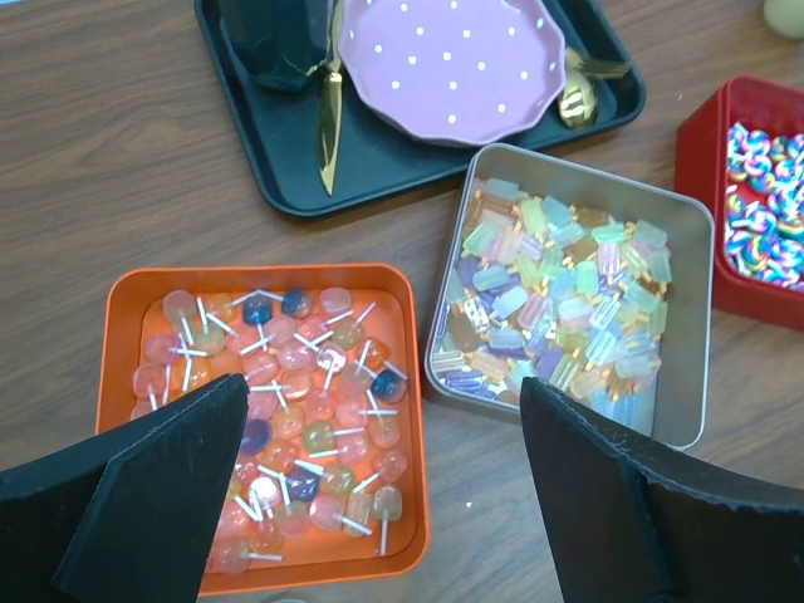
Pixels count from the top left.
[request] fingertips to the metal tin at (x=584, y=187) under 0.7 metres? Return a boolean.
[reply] True
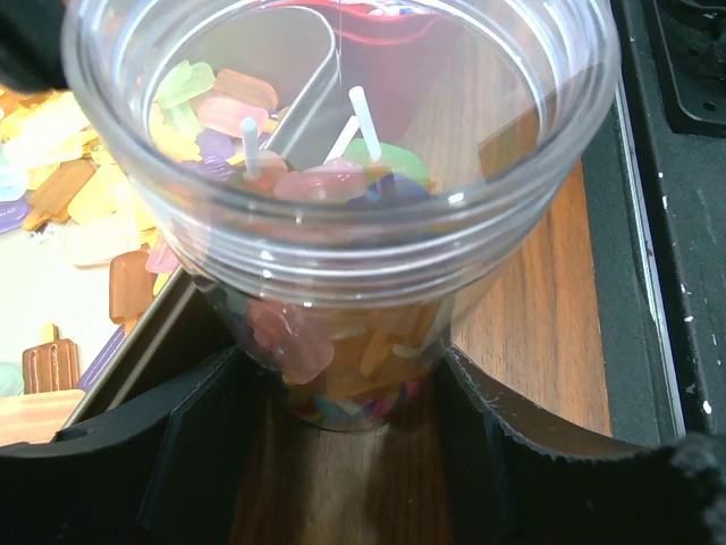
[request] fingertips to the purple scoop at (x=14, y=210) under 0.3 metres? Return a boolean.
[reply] True
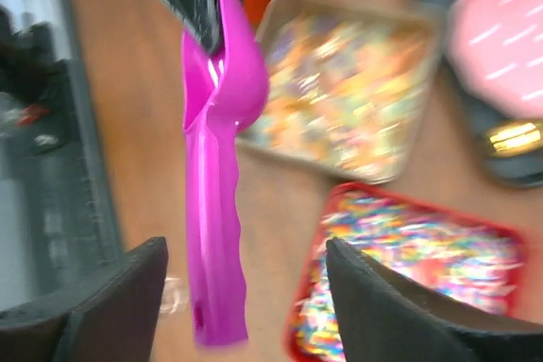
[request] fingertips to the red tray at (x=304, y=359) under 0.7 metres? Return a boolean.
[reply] True
